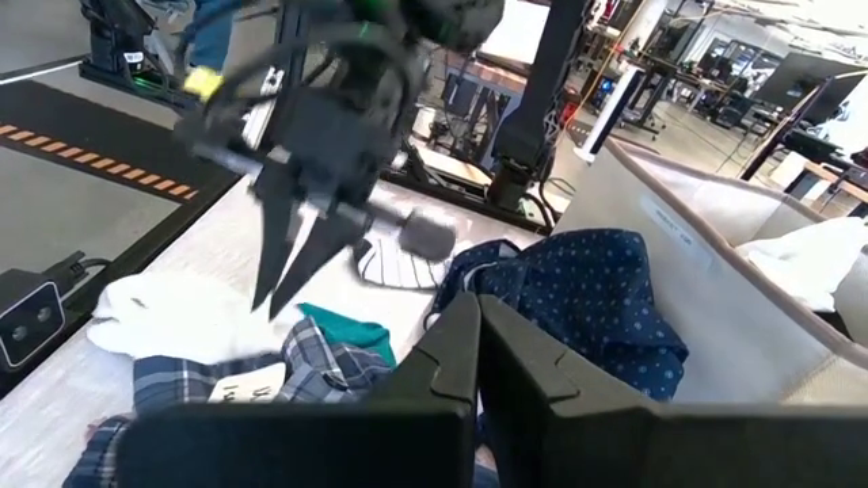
Looking at this image, which object is farther from the gripper's fingertips: the plaid shirt at 167,381 or the navy dotted garment at 574,282?
The navy dotted garment
Someone wants to drag the plaid shirt at 167,381 to the paper tag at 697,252. Do they drag it right or left in the picture?
Right
Okay, so there's the plaid shirt at 167,381. Is the paper tag farther from the camera than that, or closer?
Farther
For the plaid shirt at 167,381 to reach the paper tag, which vertical direction in the image does it need to move?
Up
